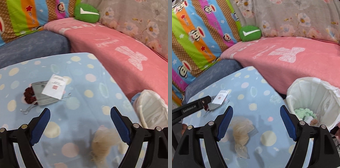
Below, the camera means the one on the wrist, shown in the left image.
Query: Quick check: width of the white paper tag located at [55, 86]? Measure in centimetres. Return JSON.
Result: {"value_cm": 7.1}
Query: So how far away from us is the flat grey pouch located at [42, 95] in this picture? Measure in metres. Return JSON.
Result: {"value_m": 0.267}
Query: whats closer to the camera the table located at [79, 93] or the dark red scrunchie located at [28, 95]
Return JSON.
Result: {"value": "dark red scrunchie"}
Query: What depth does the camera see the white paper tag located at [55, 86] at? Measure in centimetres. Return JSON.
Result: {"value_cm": 30.6}
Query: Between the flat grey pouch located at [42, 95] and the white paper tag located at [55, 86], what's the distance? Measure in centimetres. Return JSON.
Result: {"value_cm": 5.8}
